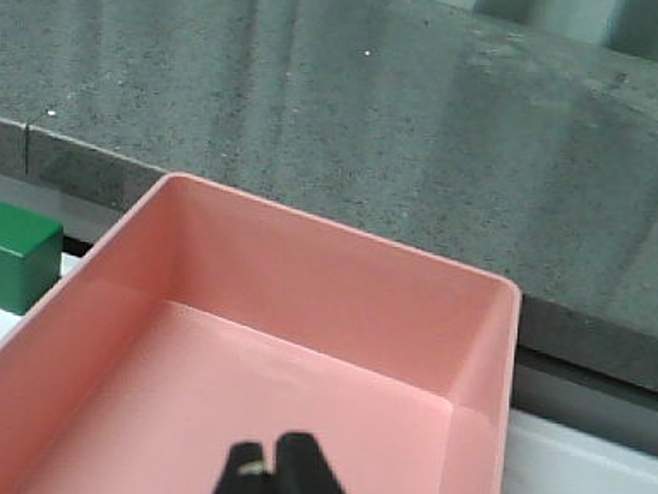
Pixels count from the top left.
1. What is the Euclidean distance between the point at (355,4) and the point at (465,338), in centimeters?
They're about 58.7 cm apart.
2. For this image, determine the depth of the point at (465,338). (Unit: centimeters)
Somewhere near 55.4 cm.
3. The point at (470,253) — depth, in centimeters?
It's about 57.4 cm away.
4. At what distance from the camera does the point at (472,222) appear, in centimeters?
61.5 cm.
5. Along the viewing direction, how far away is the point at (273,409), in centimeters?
52.7 cm.
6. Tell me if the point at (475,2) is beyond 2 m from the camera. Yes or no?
No
